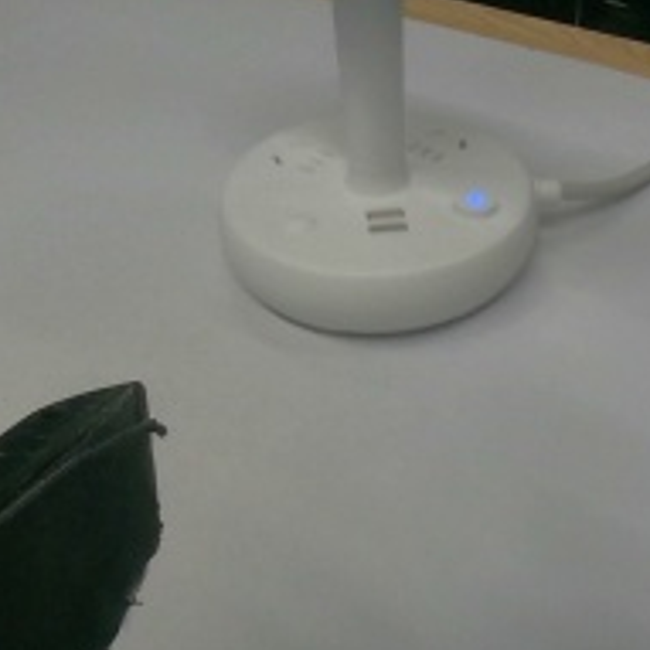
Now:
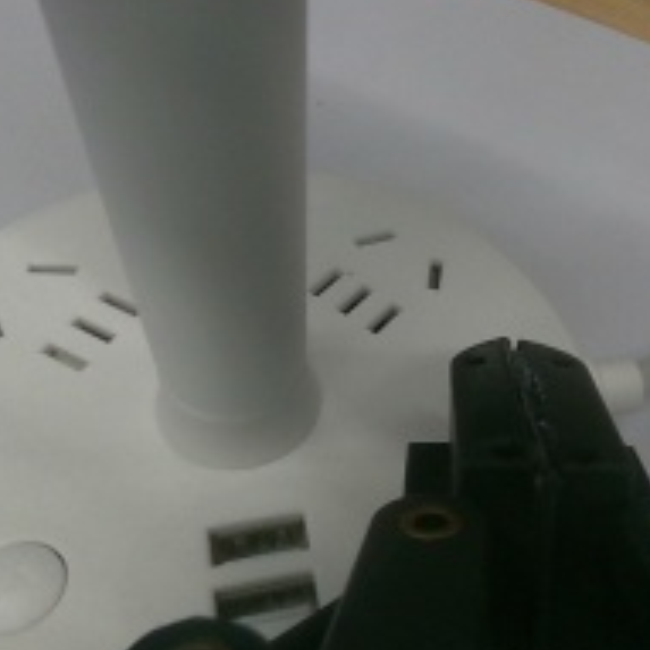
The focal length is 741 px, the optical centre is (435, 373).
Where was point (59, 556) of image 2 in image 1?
[313, 218]
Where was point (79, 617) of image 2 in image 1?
[322, 231]
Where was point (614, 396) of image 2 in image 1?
[546, 193]
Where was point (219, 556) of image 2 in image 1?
[370, 218]
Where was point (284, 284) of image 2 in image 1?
[396, 107]
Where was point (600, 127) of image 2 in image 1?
[574, 110]
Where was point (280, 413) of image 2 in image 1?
[394, 172]
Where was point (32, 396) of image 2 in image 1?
[297, 179]
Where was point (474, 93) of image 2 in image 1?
[501, 97]
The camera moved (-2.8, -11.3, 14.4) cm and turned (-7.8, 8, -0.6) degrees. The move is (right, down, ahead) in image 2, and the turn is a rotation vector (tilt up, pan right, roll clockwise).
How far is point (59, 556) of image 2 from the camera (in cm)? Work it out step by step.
Match in image 1: (313, 218)
Lens distortion: small
With the camera's turn undone = (313, 218) rotated by (7.8, -8, 0.6) degrees = (198, 99)
Parallax in y = 99 - 556 = -457 px
Pixels from centre = 99 - 373 = -274 px
Depth = (focal length * move down - pixels from centre * move ahead) / parallax = (741 * (-11.3) - (-274) * 14.4) / (-457) = (-8373.3 - (-3945.6)) / (-457) = -4427.7 / (-457) = 9.7 cm
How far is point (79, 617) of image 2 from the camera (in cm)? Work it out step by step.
Match in image 1: (322, 231)
Lens distortion: small
With the camera's turn undone = (322, 231) rotated by (7.8, -8, 0.6) degrees = (209, 114)
Parallax in y = 114 - 617 = -503 px
Pixels from centre = 114 - 373 = -259 px
Depth = (focal length * move down - pixels from centre * move ahead) / parallax = (741 * (-11.3) - (-259) * 14.4) / (-503) = (-8373.3 - (-3729.6)) / (-503) = -4643.7 / (-503) = 9.2 cm
